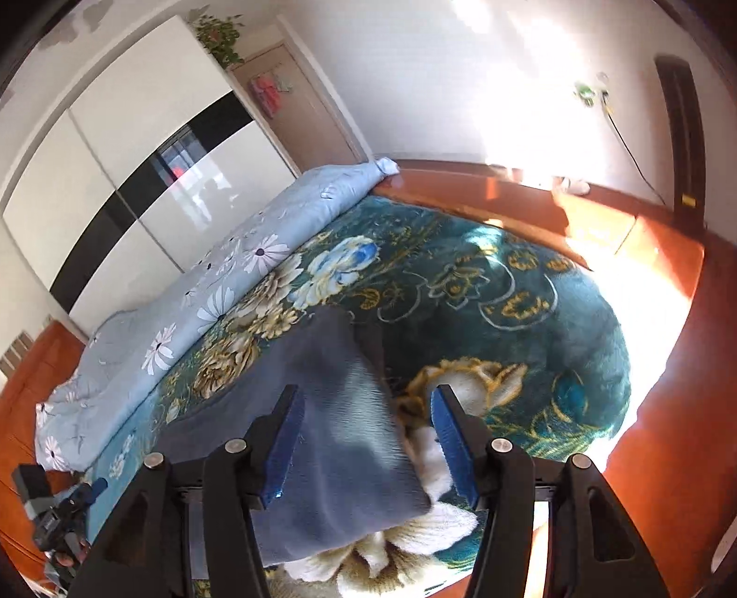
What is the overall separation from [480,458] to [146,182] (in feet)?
7.140

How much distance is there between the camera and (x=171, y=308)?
92.9 centimetres

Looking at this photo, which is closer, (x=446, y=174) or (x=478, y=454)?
(x=478, y=454)

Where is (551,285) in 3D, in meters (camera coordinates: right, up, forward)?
(0.196, 0.017, 0.261)

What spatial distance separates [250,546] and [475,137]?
215.0 centimetres

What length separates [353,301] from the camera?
0.420m

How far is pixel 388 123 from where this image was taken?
7.946 ft

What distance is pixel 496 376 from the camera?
0.765 ft

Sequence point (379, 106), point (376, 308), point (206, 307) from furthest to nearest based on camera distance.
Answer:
point (379, 106), point (206, 307), point (376, 308)

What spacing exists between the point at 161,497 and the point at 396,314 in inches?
12.67

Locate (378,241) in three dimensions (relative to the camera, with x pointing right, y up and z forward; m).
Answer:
(0.017, 0.102, 0.503)

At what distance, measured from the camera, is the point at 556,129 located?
104.4 cm

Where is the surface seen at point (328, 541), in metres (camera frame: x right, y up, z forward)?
(-0.025, -0.151, 0.130)

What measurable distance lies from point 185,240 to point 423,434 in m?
2.024

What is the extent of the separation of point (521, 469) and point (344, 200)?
75.0 centimetres

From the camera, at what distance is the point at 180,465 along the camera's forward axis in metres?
0.061

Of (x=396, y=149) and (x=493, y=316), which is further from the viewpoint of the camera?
(x=396, y=149)

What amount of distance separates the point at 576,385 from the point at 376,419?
0.570ft

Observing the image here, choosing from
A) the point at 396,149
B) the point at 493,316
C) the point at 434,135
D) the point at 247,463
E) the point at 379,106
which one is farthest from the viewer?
the point at 396,149

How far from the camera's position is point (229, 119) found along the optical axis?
1.461m

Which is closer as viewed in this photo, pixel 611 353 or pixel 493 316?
pixel 611 353

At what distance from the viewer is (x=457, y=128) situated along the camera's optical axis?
174.5 centimetres

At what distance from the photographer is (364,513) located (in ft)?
0.411
